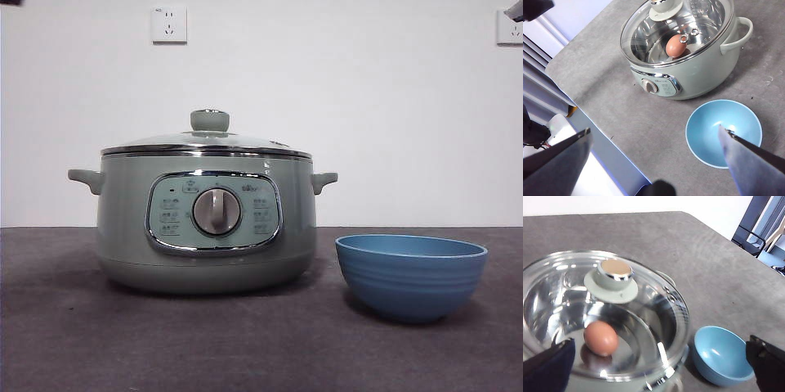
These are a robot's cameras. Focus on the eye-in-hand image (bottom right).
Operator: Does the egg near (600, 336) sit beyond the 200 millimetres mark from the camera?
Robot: Yes
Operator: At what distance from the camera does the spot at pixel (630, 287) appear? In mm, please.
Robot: ~332 millimetres
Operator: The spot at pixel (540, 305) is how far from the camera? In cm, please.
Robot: ~36.5 centimetres
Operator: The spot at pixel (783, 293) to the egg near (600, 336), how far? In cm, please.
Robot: ~67.3 centimetres
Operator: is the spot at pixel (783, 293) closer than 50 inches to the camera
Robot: Yes
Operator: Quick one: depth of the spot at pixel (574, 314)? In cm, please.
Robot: ~42.2 centimetres
